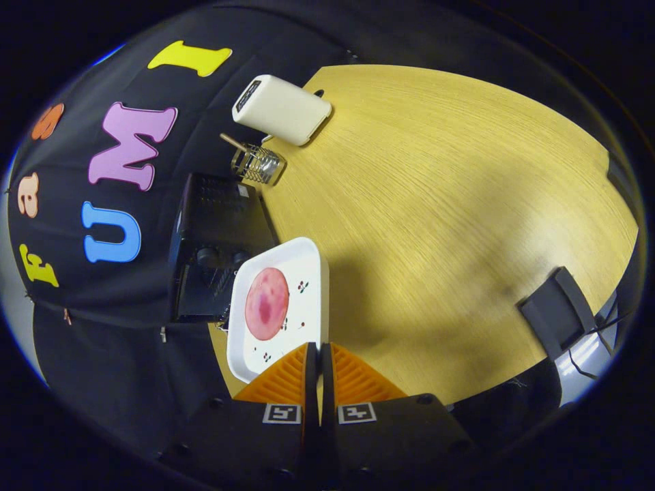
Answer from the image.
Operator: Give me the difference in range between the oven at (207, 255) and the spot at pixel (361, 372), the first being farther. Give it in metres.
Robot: 0.212 m
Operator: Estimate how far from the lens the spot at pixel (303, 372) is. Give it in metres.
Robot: 0.102 m
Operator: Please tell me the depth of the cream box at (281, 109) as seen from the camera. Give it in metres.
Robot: 0.315 m
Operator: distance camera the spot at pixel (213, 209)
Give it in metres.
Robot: 0.365 m
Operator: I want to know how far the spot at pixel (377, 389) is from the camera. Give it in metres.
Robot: 0.083 m
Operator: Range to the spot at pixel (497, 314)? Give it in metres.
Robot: 0.154 m
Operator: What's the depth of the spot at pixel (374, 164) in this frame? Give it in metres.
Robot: 0.291 m
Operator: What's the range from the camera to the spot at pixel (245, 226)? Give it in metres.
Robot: 0.383 m
